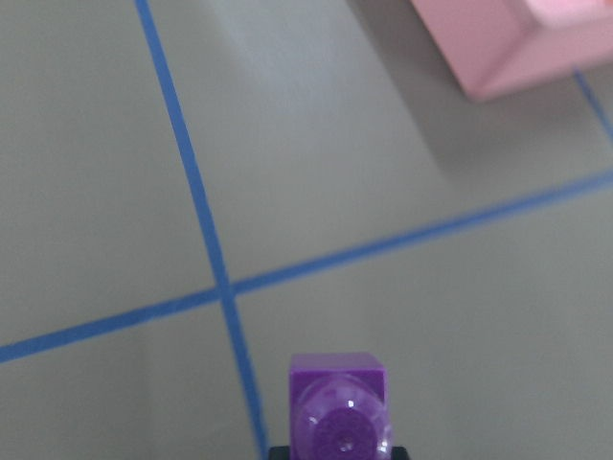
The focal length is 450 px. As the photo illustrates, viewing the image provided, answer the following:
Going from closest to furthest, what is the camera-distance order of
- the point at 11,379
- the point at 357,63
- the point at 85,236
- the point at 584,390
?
the point at 11,379 → the point at 85,236 → the point at 584,390 → the point at 357,63

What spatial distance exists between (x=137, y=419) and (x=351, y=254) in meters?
0.182

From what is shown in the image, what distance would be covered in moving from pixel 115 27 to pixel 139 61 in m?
0.038

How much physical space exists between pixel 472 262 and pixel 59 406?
307mm

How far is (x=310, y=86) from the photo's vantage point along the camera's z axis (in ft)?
1.251

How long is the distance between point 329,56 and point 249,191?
15.2 cm

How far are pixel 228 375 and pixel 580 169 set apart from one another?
36.1 centimetres

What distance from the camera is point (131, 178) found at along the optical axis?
0.324 metres

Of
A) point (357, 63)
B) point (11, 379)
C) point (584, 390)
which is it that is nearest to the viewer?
point (11, 379)

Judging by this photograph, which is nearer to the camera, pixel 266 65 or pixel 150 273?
pixel 150 273

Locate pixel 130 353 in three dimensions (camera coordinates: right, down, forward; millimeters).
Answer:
(-113, 78, 286)

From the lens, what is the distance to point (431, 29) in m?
0.419

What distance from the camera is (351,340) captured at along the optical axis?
0.317 meters

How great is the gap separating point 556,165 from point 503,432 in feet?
0.788

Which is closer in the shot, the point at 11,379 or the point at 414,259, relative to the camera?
the point at 11,379

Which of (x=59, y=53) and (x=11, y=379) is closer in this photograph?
(x=11, y=379)

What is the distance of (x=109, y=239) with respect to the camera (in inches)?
12.10

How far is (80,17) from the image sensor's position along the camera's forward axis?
0.359 metres

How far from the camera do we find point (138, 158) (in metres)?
0.330

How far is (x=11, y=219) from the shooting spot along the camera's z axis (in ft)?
0.979

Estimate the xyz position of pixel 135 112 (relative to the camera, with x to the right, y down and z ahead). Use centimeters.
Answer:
(-13.2, -9.2, 34.2)

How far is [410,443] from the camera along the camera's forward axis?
0.302 meters

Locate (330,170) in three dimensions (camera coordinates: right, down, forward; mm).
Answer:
(19, -50, 359)
